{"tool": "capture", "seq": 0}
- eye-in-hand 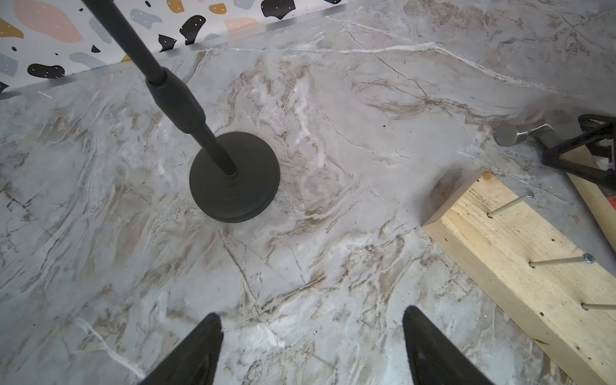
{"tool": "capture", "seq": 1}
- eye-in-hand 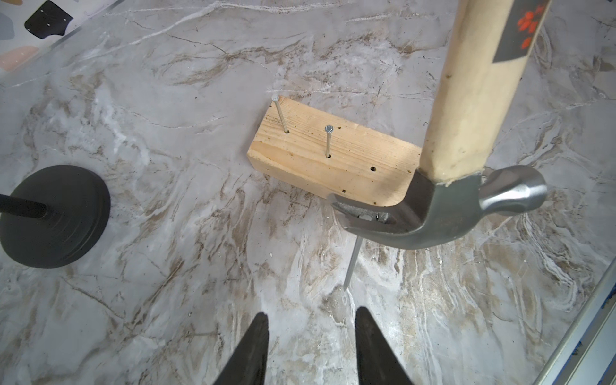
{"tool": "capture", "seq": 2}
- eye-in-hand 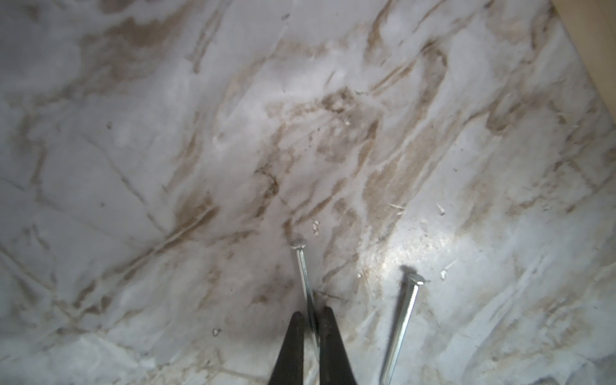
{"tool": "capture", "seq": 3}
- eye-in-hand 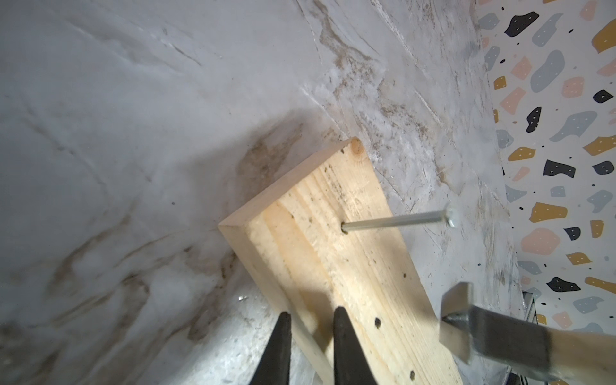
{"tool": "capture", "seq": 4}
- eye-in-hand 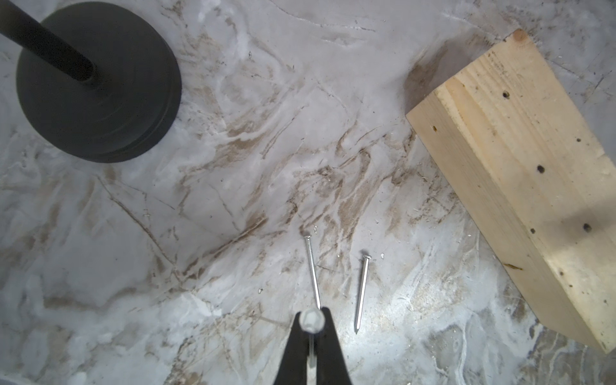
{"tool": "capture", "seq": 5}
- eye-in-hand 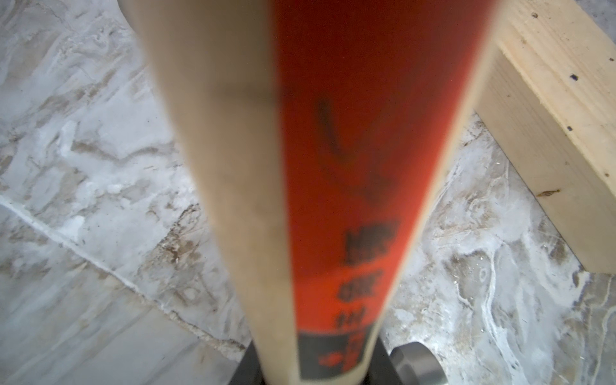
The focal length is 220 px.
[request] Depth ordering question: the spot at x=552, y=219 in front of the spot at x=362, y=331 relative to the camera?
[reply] No
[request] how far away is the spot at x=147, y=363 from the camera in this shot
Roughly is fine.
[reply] Around 14 centimeters
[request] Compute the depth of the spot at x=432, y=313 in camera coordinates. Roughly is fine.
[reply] Around 15 centimeters
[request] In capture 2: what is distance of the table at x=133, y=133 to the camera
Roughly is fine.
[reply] Around 8 centimeters
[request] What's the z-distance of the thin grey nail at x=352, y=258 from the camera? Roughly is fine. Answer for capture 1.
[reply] Around 24 centimeters
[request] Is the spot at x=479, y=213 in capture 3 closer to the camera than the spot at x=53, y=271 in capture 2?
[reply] No
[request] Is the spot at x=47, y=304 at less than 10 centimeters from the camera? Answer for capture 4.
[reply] No
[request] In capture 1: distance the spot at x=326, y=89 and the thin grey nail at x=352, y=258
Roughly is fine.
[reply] Around 21 centimeters
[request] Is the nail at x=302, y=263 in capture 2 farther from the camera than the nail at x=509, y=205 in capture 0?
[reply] No
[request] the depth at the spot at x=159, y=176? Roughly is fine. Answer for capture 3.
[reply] Around 9 centimeters
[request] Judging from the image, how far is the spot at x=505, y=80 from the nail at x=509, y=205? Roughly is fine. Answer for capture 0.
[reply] Around 22 centimeters
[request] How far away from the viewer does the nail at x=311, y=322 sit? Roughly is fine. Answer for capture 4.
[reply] Around 8 centimeters
